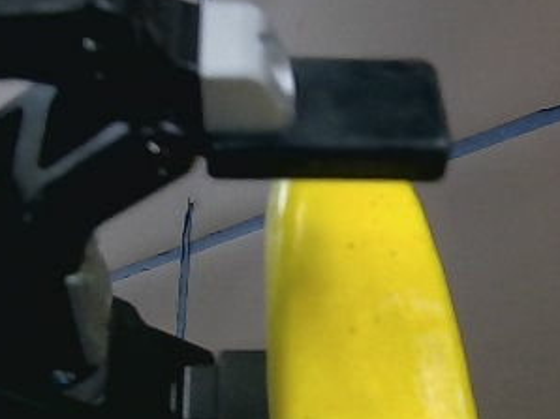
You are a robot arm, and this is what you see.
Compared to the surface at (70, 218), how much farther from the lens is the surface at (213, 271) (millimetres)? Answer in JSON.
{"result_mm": 443}

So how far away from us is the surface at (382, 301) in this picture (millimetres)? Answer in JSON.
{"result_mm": 157}

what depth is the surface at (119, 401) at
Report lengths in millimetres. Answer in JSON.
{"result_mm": 220}

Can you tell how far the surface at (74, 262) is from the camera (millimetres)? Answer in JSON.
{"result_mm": 169}

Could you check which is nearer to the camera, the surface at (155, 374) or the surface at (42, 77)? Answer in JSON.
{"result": "surface at (42, 77)"}

